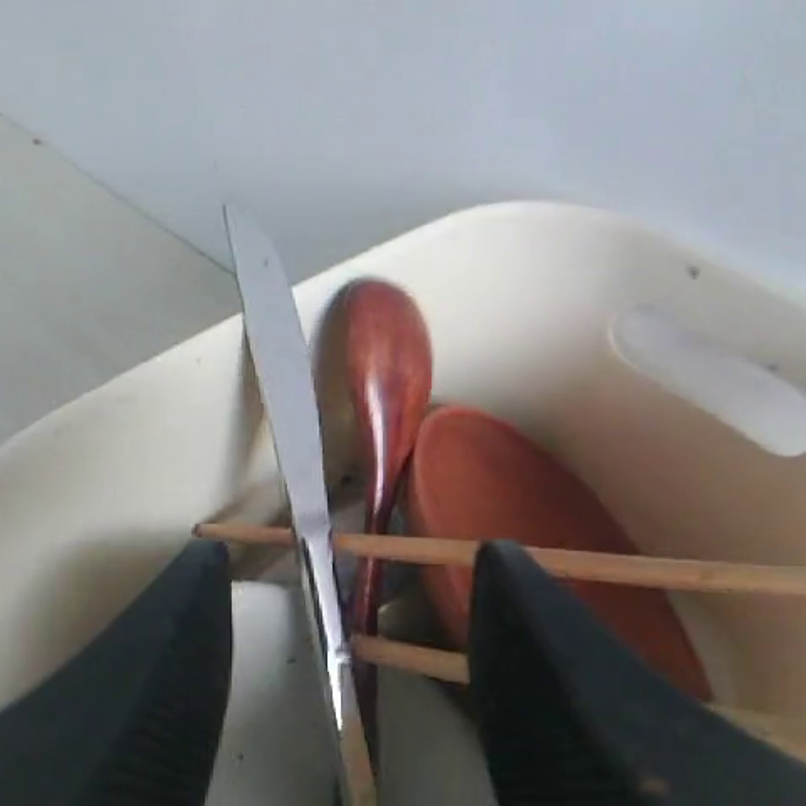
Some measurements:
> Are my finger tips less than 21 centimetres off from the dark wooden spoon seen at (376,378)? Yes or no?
Yes
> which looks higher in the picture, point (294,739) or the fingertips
The fingertips
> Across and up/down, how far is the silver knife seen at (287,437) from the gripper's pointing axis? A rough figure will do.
2 centimetres to the left, 3 centimetres down
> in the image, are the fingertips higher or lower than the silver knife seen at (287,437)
Lower
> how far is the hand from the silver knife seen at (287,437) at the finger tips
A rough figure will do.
12 centimetres
